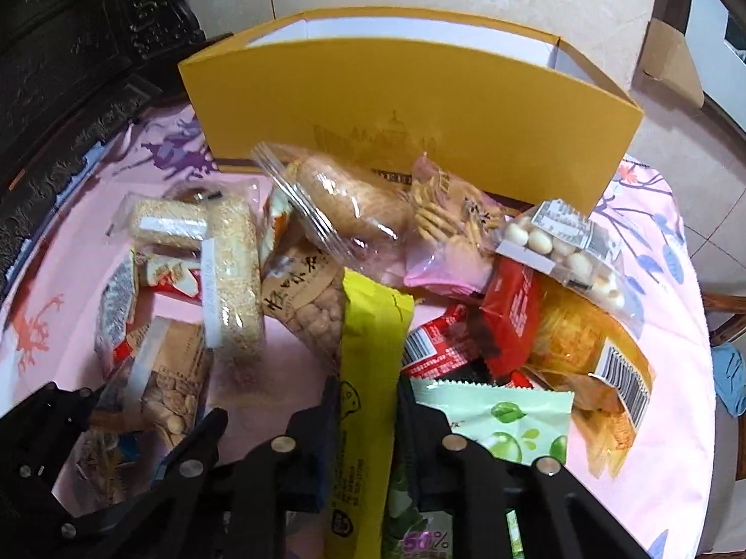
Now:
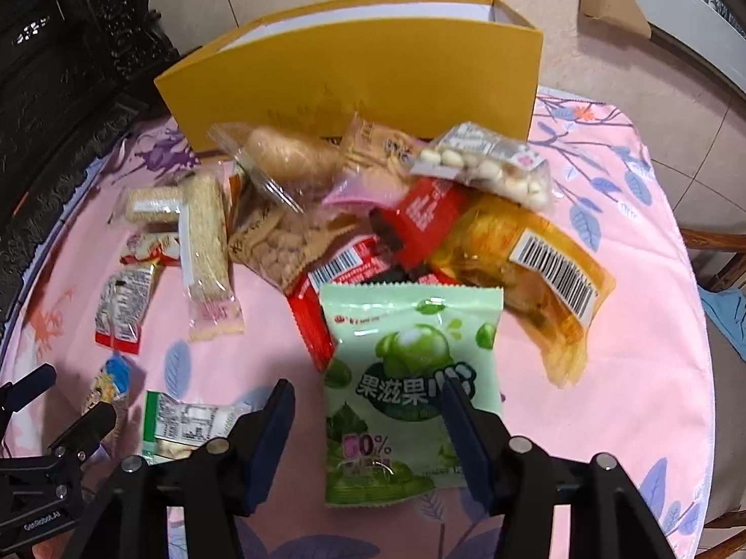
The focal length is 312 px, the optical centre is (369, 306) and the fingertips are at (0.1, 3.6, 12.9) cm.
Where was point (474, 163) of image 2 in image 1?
[563, 253]
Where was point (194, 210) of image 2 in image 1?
[222, 246]
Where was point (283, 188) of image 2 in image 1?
[346, 242]
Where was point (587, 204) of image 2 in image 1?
[634, 285]
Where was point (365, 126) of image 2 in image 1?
[443, 177]
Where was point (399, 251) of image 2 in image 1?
[493, 358]
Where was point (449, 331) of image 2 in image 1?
[524, 439]
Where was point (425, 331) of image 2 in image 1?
[501, 439]
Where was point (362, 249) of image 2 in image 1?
[435, 335]
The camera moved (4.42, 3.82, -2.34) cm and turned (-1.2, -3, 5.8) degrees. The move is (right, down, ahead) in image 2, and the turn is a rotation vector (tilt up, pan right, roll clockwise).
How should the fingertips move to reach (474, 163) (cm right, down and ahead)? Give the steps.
Same point in image 1: (563, 253)
Lens distortion: too large to triangulate
Estimated depth ≈ 14.2 cm
Right of the camera ≈ 5.4 cm
Down from the camera ≈ -7.4 cm
Offset = (right, down, depth) - fingertips = (5.4, -7.4, 14.2) - (0.1, 3.6, 12.9) = (5.3, -11.0, 1.3) cm
Between the fingers? no
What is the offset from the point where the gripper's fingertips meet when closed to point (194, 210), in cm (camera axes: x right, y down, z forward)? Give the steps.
Same point in image 1: (222, 246)
Lens distortion: too large to triangulate
Estimated depth ≈ 18.0 cm
Right of the camera ≈ -11.9 cm
Down from the camera ≈ -6.6 cm
Offset = (right, down, depth) - fingertips = (-11.9, -6.6, 18.0) - (0.1, 3.6, 12.9) = (-12.0, -10.2, 5.1) cm
Between the fingers? no
